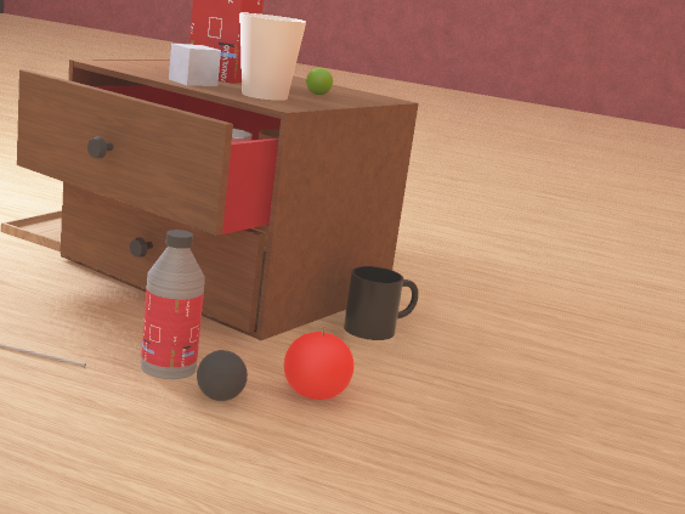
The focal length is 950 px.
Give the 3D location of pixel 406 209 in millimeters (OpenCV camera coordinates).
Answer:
(137, -102, 2046)

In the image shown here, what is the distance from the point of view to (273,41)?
1.211m

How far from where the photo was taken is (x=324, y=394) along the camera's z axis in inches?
42.10

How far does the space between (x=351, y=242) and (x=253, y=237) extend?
0.201 metres

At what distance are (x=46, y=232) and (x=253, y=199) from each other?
535 millimetres

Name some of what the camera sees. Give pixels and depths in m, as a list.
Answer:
- ball (221, 376): 1.028 m
- cup (269, 54): 1.217 m

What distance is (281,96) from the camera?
4.100 feet

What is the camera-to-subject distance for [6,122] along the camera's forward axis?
2.377 meters

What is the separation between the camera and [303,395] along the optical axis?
1081mm

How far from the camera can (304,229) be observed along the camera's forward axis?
1251 mm

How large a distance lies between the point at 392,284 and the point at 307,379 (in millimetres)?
265

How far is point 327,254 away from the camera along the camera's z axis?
1314mm

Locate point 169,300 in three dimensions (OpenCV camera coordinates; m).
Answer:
(-0.196, 0.049, 1.064)

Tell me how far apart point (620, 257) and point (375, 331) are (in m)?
0.799

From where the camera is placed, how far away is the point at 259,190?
1.174 m
